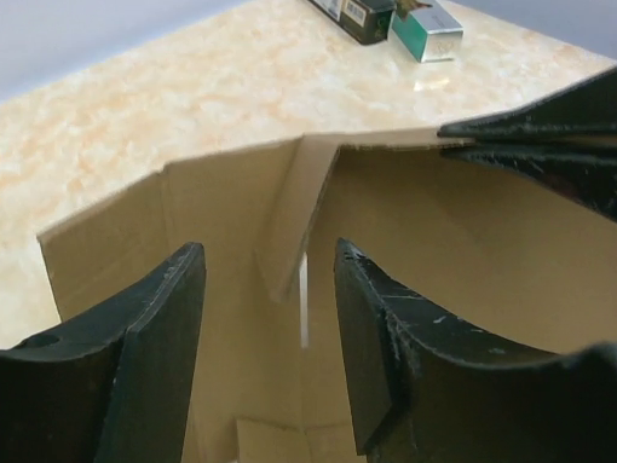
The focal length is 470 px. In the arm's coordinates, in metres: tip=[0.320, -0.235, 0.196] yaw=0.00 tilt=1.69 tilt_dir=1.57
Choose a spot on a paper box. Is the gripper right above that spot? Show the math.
Paper box: at (532, 252)
Where the gripper would land: (275, 438)
Error right in the image ≈ 0.132 m
Error up in the image ≈ 0.059 m
Image right, in the arm's axes = (cos(yaw), sin(yaw)) = (cos(0.00), sin(0.00)) = (1.000, 0.000)
Image up, in the arm's axes = (-sin(yaw), cos(yaw)) = (0.000, 1.000)
Move = error right × image right + error up × image up = 0.132 × (1.000, 0.000) + 0.059 × (0.000, 1.000) = (0.132, 0.059) m
New position = tip + move = (0.320, -0.235) + (0.132, 0.059) = (0.452, -0.176) m
Length of the move = √(0.132² + 0.059²) = 0.145 m
Lined up (within 0.02 m)? 0.145 ≥ 0.02, so no
